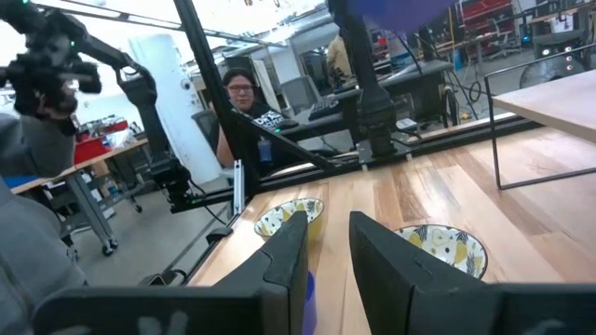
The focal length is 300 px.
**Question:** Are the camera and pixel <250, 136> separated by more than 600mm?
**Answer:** Yes.

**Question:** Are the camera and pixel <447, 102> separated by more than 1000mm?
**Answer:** Yes.

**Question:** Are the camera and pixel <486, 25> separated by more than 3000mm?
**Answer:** Yes.

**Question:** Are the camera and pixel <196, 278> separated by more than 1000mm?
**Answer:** No.

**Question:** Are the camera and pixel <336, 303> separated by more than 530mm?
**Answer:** No.

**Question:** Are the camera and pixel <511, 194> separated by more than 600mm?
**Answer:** No.

